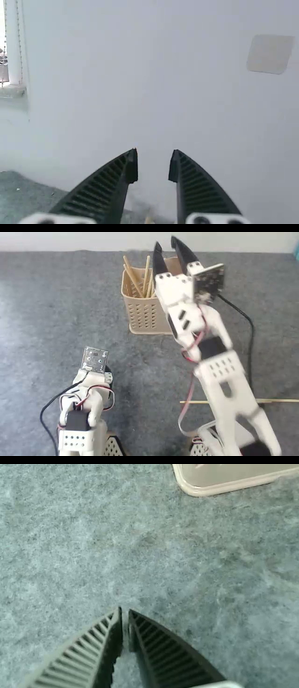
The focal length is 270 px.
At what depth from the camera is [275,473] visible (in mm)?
175

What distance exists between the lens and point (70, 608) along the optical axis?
161 millimetres

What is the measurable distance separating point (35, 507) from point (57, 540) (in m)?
0.033

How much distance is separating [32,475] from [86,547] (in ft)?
0.259

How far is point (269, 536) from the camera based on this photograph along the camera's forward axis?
0.541ft

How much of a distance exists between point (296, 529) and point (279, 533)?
0.035 feet

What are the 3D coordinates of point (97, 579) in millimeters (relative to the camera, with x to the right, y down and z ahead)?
(-31, 2, 165)

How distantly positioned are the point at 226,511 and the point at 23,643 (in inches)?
5.71

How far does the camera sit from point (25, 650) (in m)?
0.154

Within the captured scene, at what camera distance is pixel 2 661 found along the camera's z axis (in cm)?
15.3

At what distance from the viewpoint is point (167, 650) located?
9.8 cm

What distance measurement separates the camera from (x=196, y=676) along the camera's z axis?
8.4 cm

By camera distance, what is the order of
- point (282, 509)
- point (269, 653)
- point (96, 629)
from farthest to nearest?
point (282, 509), point (269, 653), point (96, 629)

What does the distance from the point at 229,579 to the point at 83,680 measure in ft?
0.341

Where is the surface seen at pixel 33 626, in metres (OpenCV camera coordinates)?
(-0.067, 0.029, 0.159)

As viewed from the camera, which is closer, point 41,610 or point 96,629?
point 96,629

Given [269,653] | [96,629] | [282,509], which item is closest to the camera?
[96,629]

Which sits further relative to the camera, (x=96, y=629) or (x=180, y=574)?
(x=180, y=574)

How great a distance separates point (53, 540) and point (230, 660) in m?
0.129

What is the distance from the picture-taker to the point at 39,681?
8.2 centimetres

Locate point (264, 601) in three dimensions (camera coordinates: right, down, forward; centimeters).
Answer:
(6.3, 1.4, 15.2)

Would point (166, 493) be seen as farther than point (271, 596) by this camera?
Yes

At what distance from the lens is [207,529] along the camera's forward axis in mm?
170
